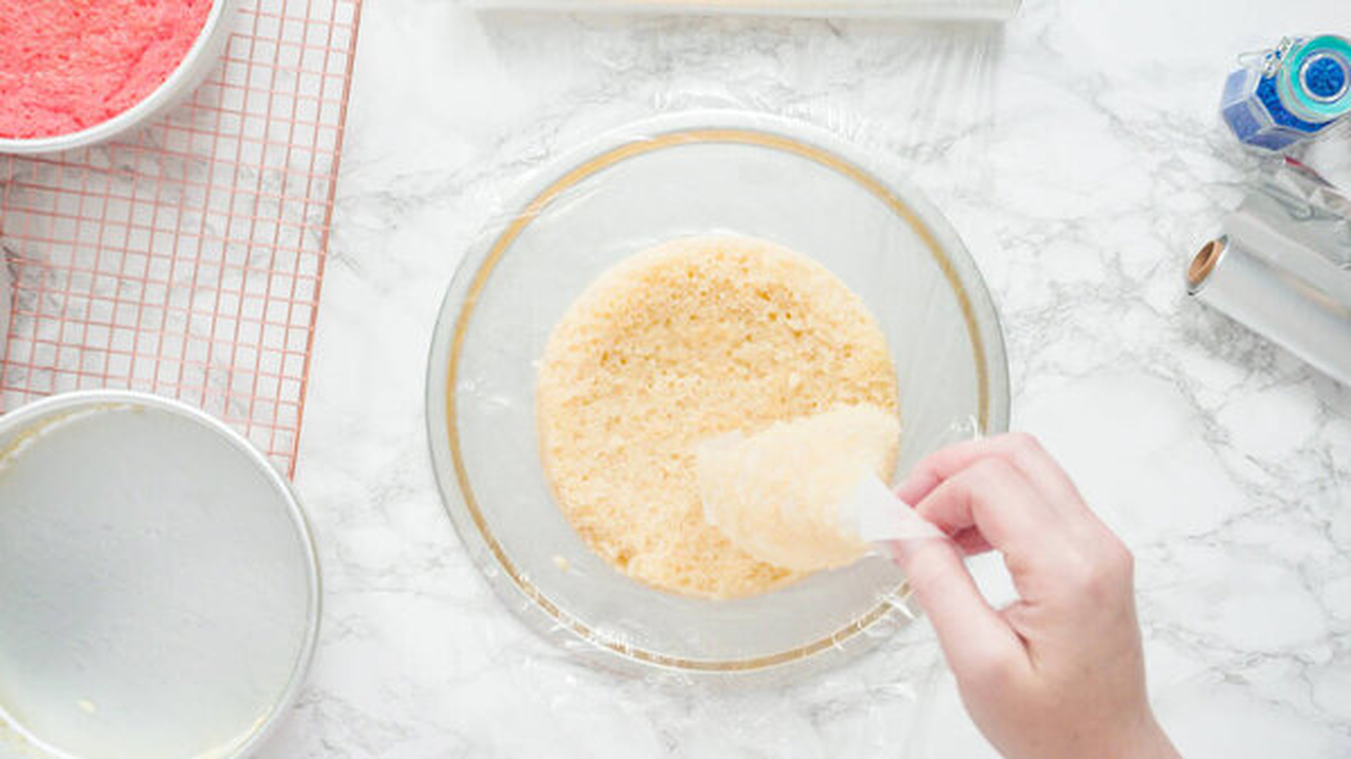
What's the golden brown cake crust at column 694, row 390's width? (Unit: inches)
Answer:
about 5.8 inches
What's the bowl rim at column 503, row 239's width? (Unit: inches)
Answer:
about 9.6 inches
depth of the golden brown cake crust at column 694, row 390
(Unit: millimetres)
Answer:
about 647 millimetres
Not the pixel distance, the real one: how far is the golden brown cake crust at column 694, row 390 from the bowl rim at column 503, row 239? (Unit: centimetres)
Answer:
about 10.8 centimetres
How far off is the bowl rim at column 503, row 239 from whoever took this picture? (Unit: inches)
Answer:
about 26.7 inches
